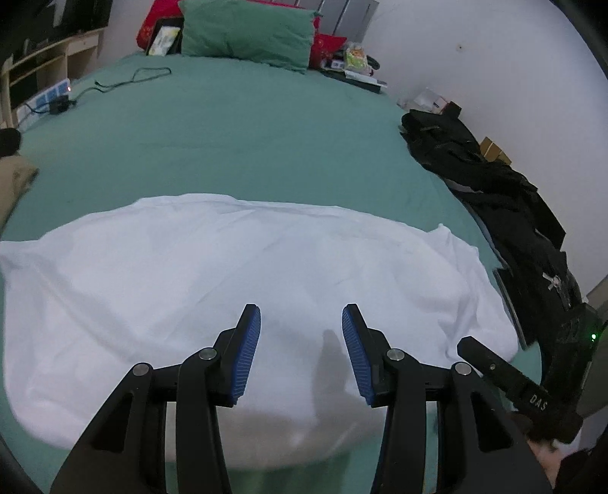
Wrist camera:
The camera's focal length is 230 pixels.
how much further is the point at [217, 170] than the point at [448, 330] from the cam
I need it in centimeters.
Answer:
~7.5 cm
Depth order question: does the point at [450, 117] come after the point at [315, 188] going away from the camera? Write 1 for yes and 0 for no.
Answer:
1
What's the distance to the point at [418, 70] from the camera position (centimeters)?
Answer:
~144.2 cm
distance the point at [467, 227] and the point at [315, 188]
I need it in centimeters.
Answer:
~31.3 cm
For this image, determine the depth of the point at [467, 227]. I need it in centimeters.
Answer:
~36.3 cm
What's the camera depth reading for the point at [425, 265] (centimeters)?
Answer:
~20.4 cm
